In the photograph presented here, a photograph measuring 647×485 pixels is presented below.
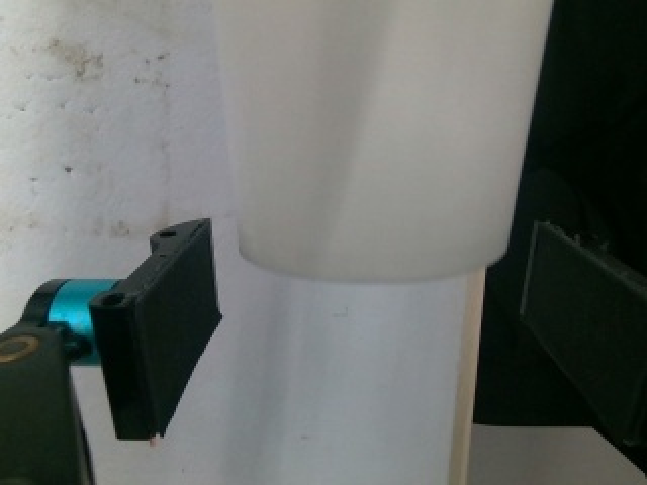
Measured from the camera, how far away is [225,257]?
0.632 ft

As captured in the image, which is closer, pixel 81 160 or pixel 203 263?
pixel 203 263

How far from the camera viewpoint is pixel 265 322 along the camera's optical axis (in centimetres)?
19.8

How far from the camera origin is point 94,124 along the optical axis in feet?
0.590

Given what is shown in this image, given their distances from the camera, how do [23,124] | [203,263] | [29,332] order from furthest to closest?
[23,124] > [203,263] > [29,332]

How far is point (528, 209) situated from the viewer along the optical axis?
0.360 meters

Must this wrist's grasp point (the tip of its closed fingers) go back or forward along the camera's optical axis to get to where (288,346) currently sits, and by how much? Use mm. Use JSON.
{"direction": "forward", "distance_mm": 88}

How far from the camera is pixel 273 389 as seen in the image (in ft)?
0.664

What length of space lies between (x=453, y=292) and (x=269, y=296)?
0.088m

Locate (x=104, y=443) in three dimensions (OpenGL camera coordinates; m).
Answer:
(-0.096, -0.089, -0.194)

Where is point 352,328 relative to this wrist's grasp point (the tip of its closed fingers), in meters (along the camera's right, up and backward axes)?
(0.002, -0.033, -0.091)

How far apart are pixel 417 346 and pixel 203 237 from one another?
14.1cm

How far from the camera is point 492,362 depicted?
0.395 metres

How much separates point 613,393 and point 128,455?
0.195 m

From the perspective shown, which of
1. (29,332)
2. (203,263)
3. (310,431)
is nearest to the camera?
(29,332)

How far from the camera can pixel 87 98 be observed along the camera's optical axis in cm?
17.8

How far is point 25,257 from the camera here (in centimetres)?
18.1

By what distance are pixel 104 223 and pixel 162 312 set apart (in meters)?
0.124

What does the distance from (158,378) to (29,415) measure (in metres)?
0.024

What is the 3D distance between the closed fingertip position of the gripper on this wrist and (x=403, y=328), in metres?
0.104

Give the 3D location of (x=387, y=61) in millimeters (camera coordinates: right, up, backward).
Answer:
(12, 33, -79)

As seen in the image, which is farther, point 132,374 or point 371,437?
point 371,437

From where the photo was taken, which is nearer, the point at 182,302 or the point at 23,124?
the point at 182,302

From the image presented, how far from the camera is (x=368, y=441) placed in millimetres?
212

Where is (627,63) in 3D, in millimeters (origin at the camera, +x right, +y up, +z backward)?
(235, 138, -331)

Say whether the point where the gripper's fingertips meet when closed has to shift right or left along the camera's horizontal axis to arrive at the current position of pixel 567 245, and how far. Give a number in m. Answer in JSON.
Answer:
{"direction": "right", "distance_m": 0.040}

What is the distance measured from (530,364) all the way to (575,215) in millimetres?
143
